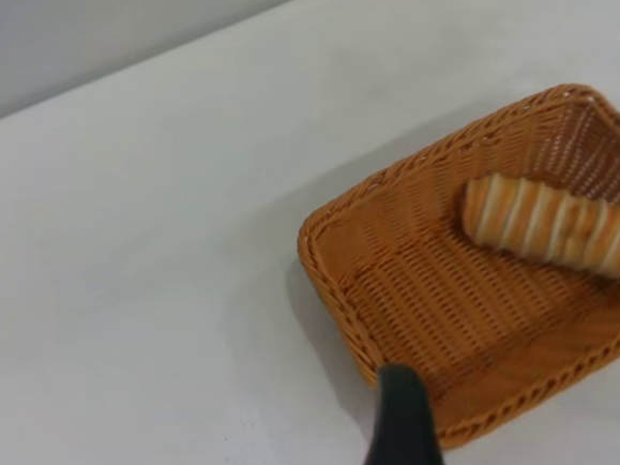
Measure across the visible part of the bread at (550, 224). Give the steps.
True span ~ 6.0 cm
Opposite edges: (541, 262), (559, 190)
Apparent span = sqrt((559 - 541)**2 + (262 - 190)**2) = 74 px
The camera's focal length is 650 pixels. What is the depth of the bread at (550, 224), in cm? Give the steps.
Distance from the camera = focal length * true span / apparent span = 650 * 6.0 / 74 = 52.7 cm
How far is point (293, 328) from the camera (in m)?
0.559
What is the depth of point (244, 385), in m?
0.538
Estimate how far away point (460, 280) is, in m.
0.563
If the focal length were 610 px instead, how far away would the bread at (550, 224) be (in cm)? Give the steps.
Distance from the camera = focal length * true span / apparent span = 610 * 6.0 / 74 = 49.5 cm
